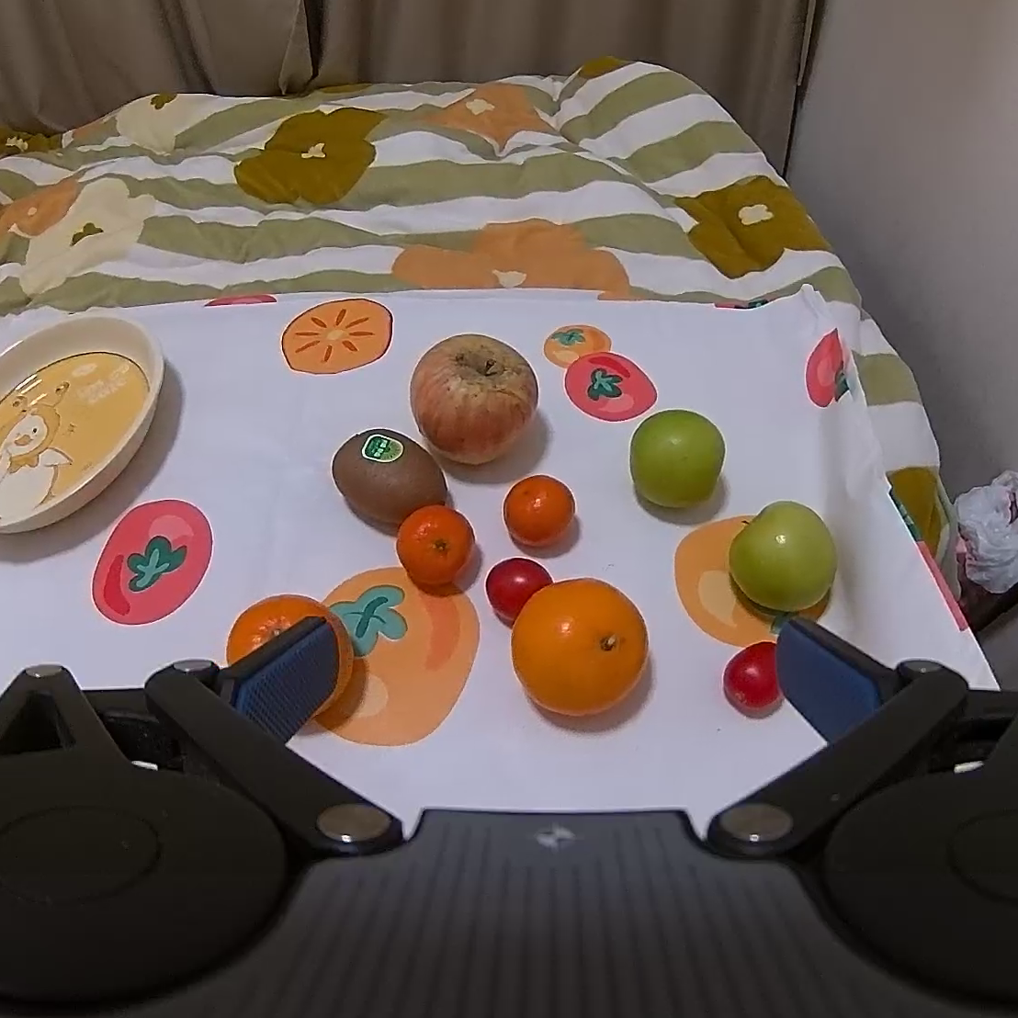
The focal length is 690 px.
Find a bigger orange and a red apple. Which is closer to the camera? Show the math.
Bigger orange: at (578, 644), depth ~ 27.7 cm
Red apple: at (471, 391), depth ~ 35.3 cm
Depths: 27.7 < 35.3
Answer: bigger orange
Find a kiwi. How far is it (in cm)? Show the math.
Pixel: (384, 474)
Edges: (343, 495), (430, 454)
Span in the image = sqrt((430 - 343)**2 + (495 - 454)**2) = 96 px
Real span ~ 5.2 cm
Depth = focal length * real span / span in the image = 690 * 5.2 / 96 = 37.4 cm
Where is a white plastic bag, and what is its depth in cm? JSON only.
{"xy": [1001, 515], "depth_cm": 71.7}
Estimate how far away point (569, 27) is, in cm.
122.1
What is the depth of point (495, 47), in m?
1.245
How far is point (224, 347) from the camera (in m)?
0.454
